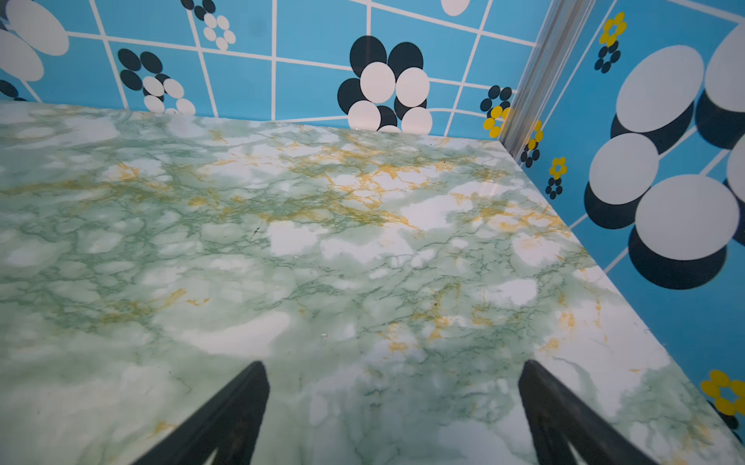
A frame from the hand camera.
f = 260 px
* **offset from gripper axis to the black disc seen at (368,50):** 3 centimeters to the left, 13 centimeters up
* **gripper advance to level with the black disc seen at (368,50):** 38 centimeters
